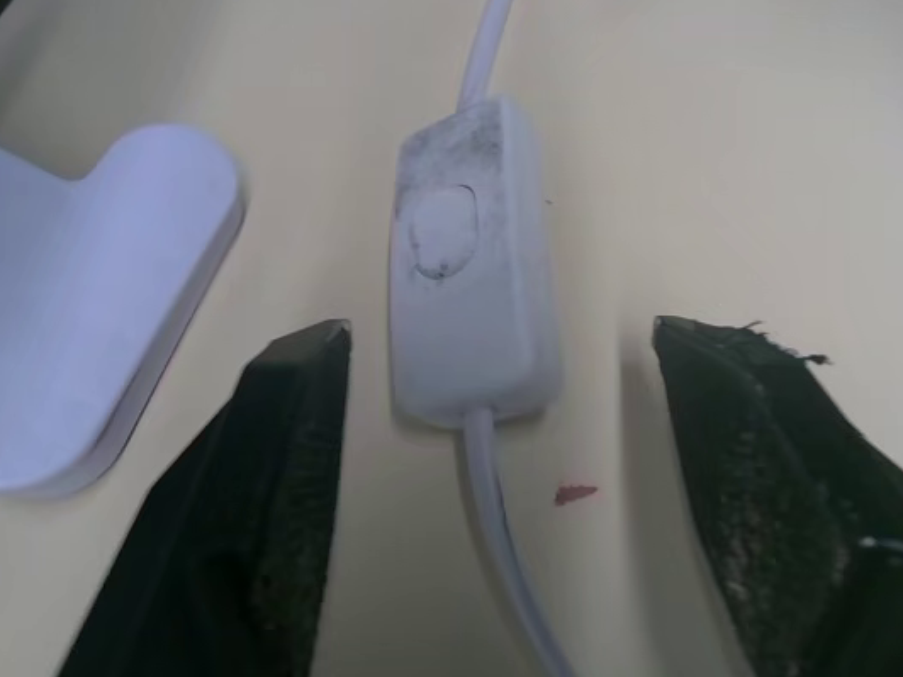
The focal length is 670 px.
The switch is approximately three centimetres in width.
